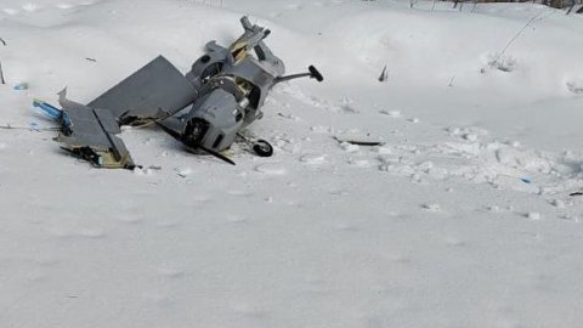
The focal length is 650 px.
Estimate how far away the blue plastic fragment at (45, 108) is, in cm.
428.1
